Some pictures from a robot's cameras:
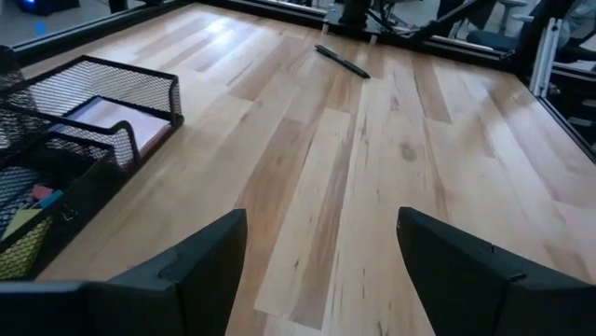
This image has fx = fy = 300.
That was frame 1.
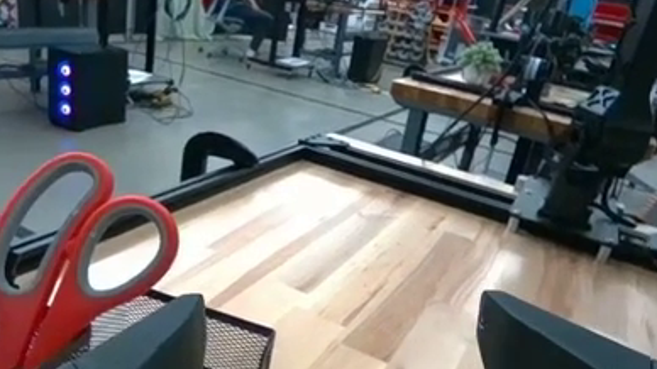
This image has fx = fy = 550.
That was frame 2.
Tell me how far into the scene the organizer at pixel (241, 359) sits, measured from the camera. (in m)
Approximately 0.328 meters
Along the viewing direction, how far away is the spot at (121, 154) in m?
Approximately 3.246 meters
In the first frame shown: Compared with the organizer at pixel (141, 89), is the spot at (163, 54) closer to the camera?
No
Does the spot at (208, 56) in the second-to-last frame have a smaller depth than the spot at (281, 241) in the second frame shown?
Yes
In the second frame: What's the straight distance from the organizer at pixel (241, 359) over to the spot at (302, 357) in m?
Approximately 0.073 meters
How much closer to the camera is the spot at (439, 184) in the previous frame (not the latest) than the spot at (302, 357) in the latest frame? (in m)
0.071 meters
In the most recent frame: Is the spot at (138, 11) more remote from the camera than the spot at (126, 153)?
Yes
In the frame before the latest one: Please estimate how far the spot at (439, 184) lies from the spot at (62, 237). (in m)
Approximately 0.331 meters
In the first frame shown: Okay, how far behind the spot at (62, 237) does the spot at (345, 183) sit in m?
Approximately 0.097 meters
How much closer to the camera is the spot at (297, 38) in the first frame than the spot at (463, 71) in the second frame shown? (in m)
1.498 meters
